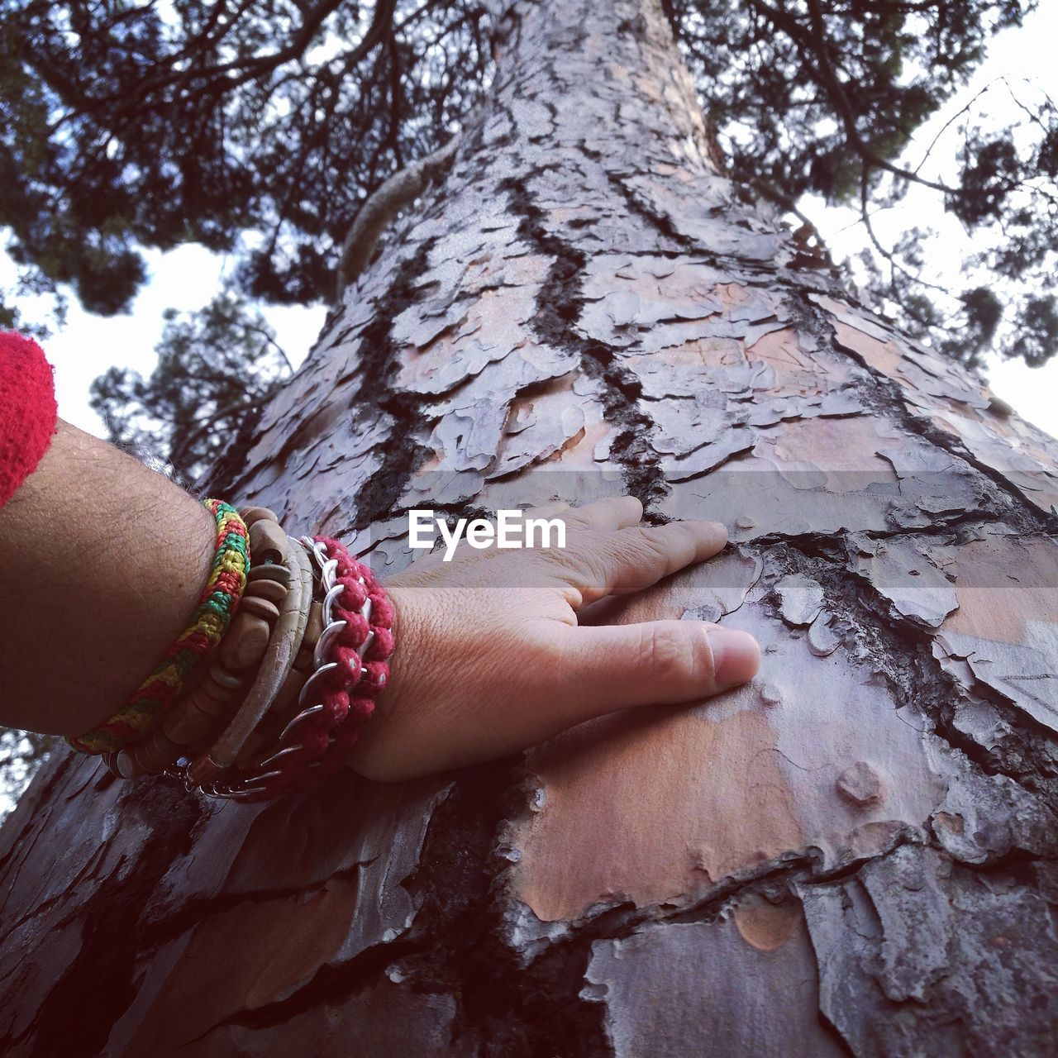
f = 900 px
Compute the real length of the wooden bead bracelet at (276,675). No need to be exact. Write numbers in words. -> seven centimetres
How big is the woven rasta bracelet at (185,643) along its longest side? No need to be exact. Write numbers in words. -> six centimetres
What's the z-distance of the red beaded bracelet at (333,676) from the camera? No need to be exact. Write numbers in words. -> twenty-two centimetres
